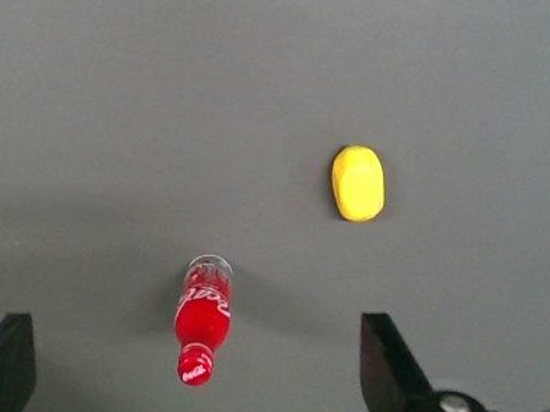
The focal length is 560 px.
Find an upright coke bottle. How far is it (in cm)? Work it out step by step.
Pixel: (203, 320)
Opposite edges: (174, 319), (230, 322)
Apparent span = sqrt((230 - 174)**2 + (322 - 319)**2) = 56 px
True span ~ 5.4 cm
Depth = focal length * true span / apparent span = 560 * 5.4 / 56 = 54.0 cm
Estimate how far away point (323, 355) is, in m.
0.644
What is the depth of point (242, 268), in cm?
62.8
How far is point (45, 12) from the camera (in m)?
0.584
